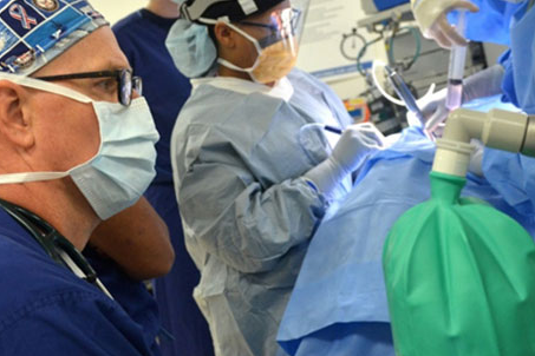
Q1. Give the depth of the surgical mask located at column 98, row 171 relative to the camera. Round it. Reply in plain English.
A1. In this image, the depth of the surgical mask located at column 98, row 171 is roughly 118cm.

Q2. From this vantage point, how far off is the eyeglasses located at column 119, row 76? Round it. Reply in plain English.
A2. Measured from the camera, the eyeglasses located at column 119, row 76 is 120cm away.

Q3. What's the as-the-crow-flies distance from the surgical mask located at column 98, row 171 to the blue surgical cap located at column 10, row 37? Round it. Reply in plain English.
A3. The distance separating the surgical mask located at column 98, row 171 and the blue surgical cap located at column 10, row 37 is roughly 18cm.

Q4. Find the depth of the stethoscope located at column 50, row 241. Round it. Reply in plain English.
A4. Measured from the camera, the stethoscope located at column 50, row 241 is 111cm away.

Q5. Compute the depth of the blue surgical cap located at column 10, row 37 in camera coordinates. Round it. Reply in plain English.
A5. The blue surgical cap located at column 10, row 37 appears at a camera distance of 113cm.

